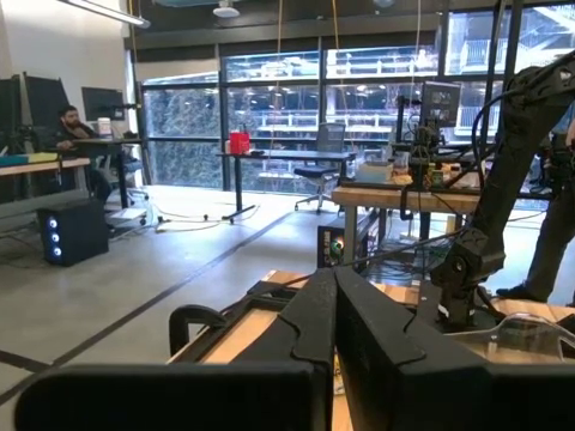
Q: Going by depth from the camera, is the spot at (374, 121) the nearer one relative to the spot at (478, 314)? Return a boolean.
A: false
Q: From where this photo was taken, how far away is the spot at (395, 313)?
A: about 0.07m
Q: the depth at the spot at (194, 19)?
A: about 4.99m
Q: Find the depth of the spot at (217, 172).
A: about 5.45m
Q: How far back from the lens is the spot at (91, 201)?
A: about 3.49m
